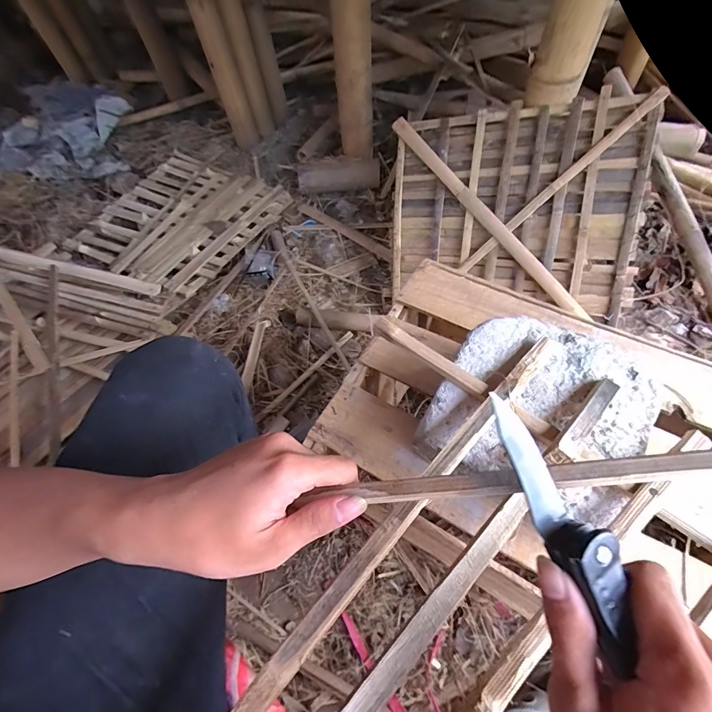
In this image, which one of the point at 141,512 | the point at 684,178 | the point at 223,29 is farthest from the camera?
the point at 223,29

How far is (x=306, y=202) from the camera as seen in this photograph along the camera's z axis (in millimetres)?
1215

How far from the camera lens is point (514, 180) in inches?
31.86

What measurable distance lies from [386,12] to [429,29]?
161 mm

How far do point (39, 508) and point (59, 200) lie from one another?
138.0 cm

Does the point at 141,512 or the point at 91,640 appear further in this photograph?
the point at 91,640

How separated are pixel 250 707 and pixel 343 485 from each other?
0.161 metres

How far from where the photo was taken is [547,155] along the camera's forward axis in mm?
783

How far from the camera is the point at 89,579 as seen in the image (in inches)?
11.60

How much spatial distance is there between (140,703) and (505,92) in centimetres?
144.2

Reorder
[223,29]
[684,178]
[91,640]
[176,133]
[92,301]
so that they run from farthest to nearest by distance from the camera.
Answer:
[176,133] > [223,29] > [684,178] > [92,301] > [91,640]

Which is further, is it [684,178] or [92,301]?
[684,178]

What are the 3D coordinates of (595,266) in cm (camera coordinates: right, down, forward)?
(50.8, -19.0, 77.7)

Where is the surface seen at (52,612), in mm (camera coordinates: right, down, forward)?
(-238, 201, 287)

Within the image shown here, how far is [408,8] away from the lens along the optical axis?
1.252 m

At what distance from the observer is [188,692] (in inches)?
12.10

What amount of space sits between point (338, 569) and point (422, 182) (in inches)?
34.31

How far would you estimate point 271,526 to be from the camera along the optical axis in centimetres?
21.5

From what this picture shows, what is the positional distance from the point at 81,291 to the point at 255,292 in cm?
39.9

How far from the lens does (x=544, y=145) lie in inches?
30.77

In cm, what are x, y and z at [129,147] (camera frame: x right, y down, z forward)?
(-86.9, -80.0, 140.8)

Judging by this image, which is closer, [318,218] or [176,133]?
[318,218]

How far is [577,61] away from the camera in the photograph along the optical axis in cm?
70.9
